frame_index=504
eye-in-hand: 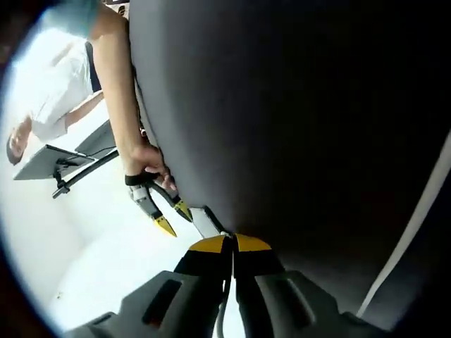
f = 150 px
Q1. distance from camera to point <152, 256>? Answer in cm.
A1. 58.4

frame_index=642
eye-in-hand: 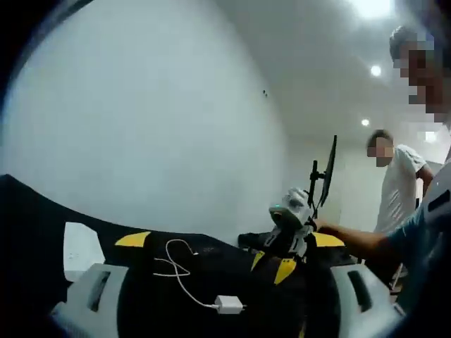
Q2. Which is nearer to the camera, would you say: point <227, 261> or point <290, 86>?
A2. point <227, 261>

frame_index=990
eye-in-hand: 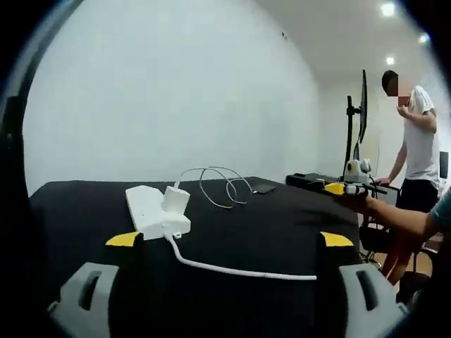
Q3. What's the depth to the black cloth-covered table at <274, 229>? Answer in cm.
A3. 31.2

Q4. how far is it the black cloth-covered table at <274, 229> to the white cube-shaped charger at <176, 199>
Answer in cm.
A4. 22.7

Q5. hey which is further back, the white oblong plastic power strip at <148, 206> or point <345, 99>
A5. point <345, 99>

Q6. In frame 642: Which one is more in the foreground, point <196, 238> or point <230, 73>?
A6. point <196, 238>

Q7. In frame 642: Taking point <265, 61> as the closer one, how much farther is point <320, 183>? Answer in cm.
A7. 90.4

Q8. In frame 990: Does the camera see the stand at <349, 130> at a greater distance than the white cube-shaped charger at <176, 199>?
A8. yes

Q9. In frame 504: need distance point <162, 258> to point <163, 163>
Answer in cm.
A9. 59.0

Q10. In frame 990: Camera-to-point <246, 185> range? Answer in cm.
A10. 73.7

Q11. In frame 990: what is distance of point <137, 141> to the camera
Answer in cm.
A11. 49.7

